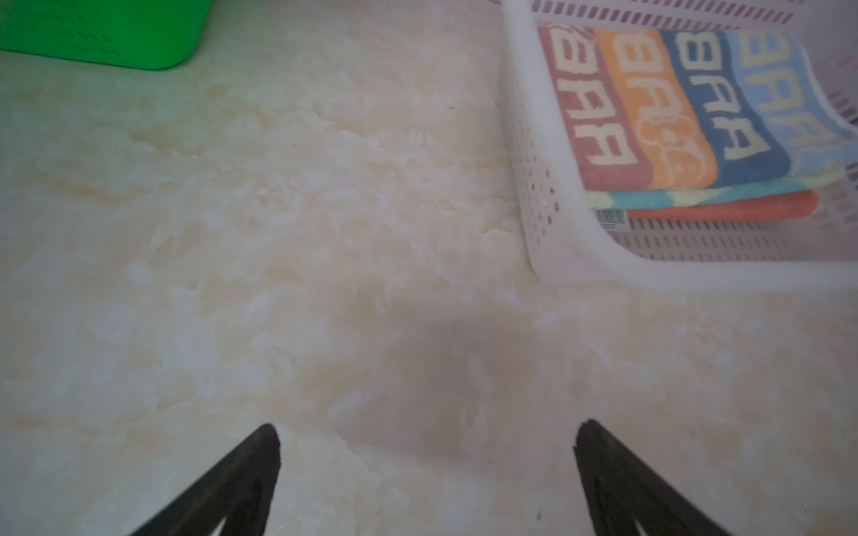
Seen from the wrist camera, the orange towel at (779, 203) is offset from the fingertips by 30.2 centimetres to the right.
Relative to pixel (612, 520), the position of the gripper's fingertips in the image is higher.
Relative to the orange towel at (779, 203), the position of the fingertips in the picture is lower.
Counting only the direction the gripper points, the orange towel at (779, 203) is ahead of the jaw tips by 18.5 centimetres.
